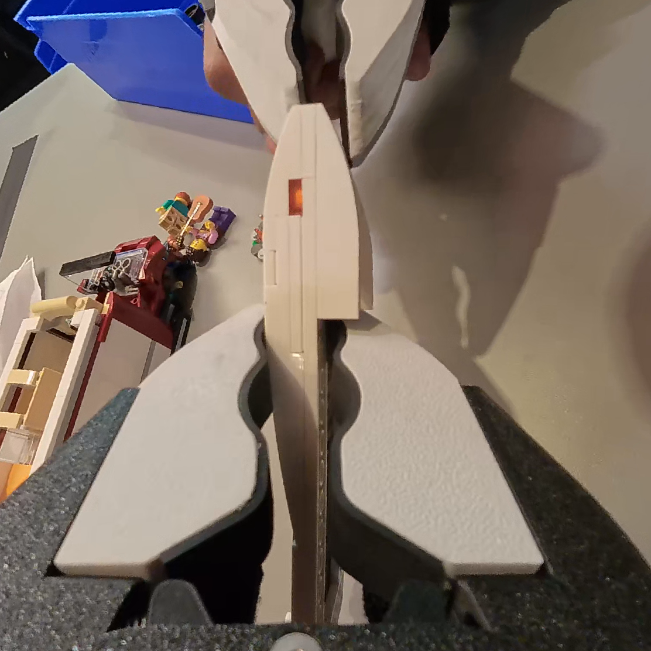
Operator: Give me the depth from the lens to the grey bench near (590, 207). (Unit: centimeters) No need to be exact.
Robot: 22 centimeters, roughly.
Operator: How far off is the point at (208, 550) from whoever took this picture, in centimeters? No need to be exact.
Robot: 6 centimeters from the camera.
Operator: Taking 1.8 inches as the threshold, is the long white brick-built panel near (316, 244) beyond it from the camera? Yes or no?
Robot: yes
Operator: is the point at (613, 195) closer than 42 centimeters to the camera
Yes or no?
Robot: yes
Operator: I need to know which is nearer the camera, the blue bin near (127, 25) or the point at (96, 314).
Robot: It's the point at (96, 314).
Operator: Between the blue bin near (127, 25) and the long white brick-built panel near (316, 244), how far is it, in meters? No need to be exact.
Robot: About 0.30 meters apart.
